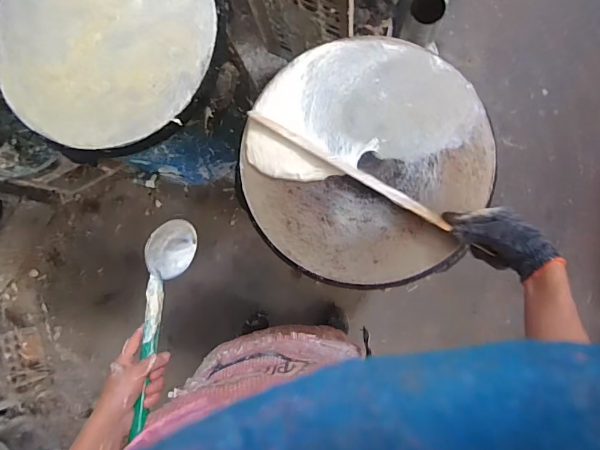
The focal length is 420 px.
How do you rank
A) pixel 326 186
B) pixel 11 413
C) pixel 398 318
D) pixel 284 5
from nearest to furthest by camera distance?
pixel 326 186
pixel 284 5
pixel 398 318
pixel 11 413

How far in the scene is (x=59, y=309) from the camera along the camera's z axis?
1586 millimetres

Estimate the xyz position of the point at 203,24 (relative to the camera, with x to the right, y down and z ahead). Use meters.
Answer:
(-0.157, -0.325, 0.686)

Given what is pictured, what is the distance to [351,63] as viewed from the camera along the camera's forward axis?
658 millimetres

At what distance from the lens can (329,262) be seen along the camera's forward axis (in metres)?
0.63

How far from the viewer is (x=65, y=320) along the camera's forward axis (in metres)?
1.58

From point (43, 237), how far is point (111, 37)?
1.18 meters

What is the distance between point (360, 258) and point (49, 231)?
4.693ft

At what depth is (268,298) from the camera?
4.986 ft

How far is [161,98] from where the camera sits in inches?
26.97

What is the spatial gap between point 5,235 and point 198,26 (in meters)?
1.22

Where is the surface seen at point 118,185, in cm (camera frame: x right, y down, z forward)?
(-68.5, -14.9, 160.9)

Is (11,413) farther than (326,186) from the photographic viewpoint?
Yes

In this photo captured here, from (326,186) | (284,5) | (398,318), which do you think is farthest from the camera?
(398,318)

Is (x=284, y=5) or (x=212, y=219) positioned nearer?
(x=284, y=5)

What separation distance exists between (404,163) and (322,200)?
13.6cm

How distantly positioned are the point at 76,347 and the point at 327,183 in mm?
1383

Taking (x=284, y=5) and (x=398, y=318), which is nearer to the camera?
(x=284, y=5)

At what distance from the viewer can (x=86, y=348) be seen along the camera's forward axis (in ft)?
5.15

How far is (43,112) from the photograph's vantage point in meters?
0.69

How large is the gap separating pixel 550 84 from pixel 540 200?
42.8cm

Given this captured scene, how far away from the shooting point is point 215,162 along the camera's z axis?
3.240ft

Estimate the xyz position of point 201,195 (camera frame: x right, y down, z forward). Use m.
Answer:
(-0.357, -0.108, 1.533)
